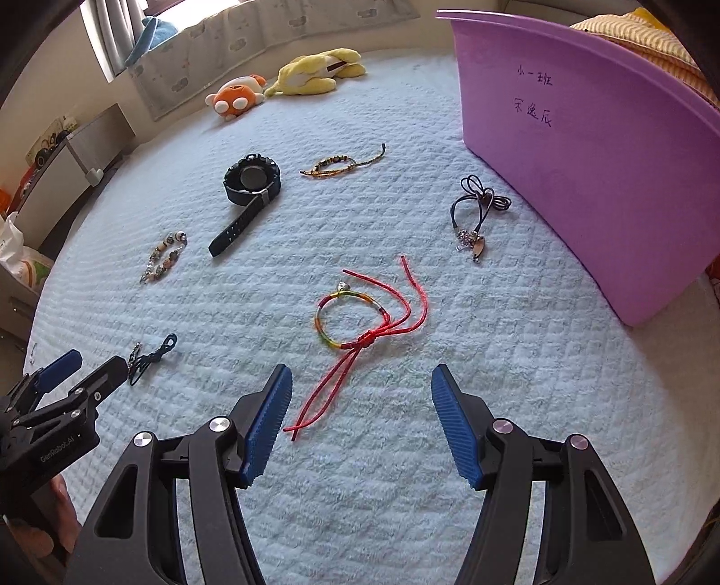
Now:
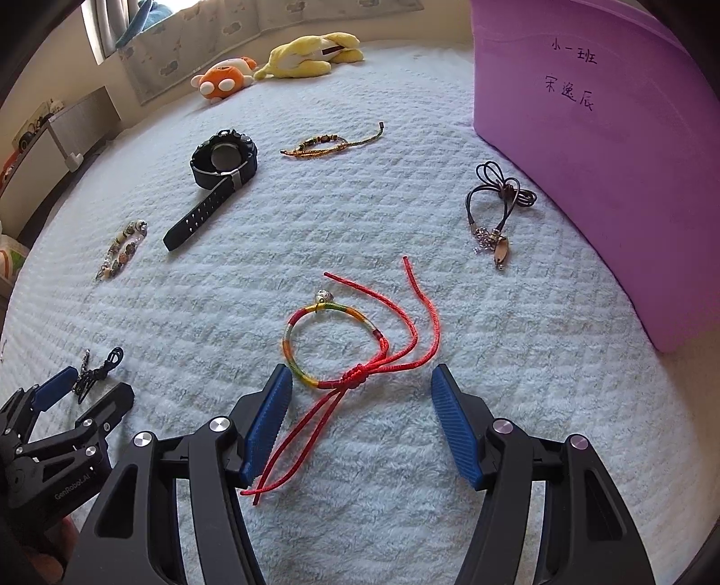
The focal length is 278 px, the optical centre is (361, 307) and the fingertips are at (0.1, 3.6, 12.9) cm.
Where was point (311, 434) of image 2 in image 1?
[336, 383]
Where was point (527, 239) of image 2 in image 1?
[501, 237]
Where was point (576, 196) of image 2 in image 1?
[545, 198]
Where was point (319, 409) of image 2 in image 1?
[341, 364]
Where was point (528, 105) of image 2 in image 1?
[502, 123]
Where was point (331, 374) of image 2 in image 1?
[349, 339]
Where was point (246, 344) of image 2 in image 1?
[286, 322]
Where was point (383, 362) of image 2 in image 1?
[386, 328]
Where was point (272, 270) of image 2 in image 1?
[303, 269]
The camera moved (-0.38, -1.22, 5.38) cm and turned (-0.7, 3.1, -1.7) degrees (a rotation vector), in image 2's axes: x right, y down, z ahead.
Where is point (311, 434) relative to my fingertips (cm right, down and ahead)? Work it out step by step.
Same point in image 1: (336, 383)
Lens distortion: too large to triangulate
Depth ≈ 11.2 cm
Right of the camera ≈ -2.2 cm
Down from the camera ≈ 5.6 cm
Offset = (right, down, depth) − fingertips = (-2.2, 5.6, 11.2) − (0.1, 3.6, 12.9) = (-2.3, 2.0, -1.7) cm
Is that point where the fingertips would close? maybe
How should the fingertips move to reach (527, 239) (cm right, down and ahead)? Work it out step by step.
Same point in image 1: (501, 237)
Lens distortion: too large to triangulate
Depth ≈ 15.9 cm
Right of the camera ≈ 11.2 cm
Down from the camera ≈ -4.6 cm
Offset = (right, down, depth) − fingertips = (11.2, -4.6, 15.9) − (0.1, 3.6, 12.9) = (11.1, -8.2, 3.0) cm
Is that point where the fingertips would close? no
